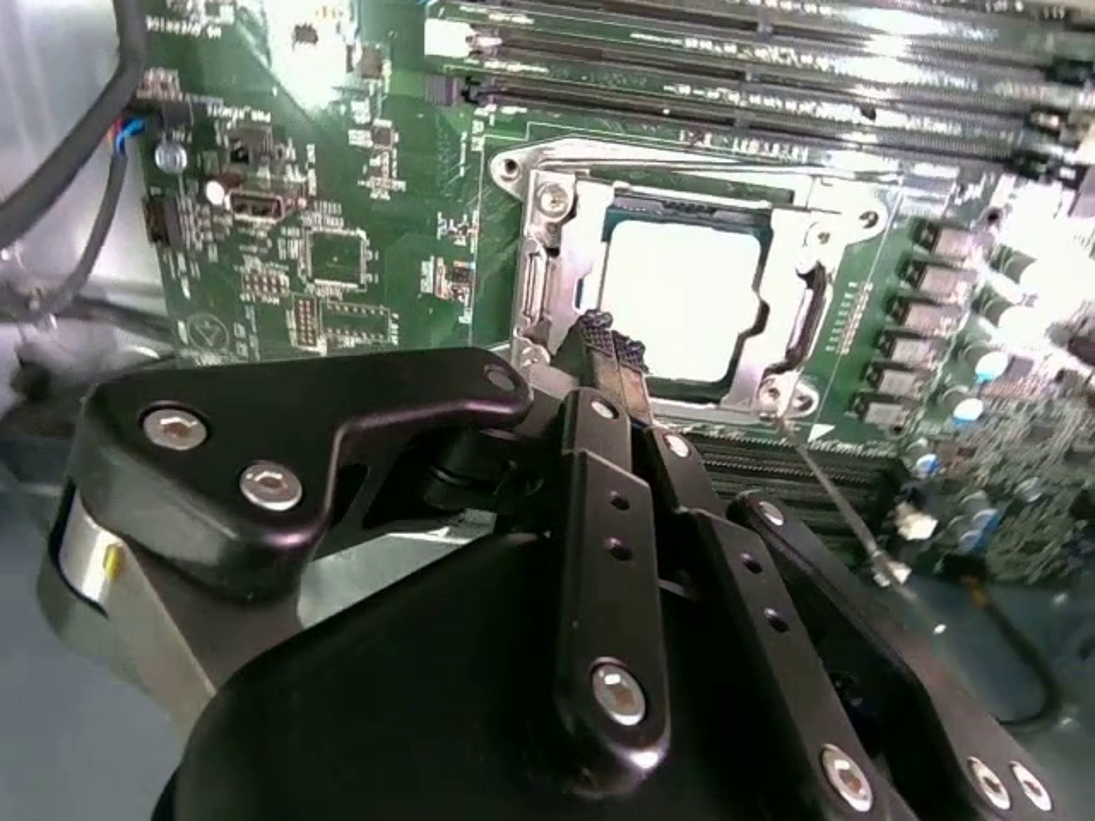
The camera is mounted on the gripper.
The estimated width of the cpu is 41 mm.
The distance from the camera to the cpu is 179 mm.
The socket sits 182 mm from the camera.
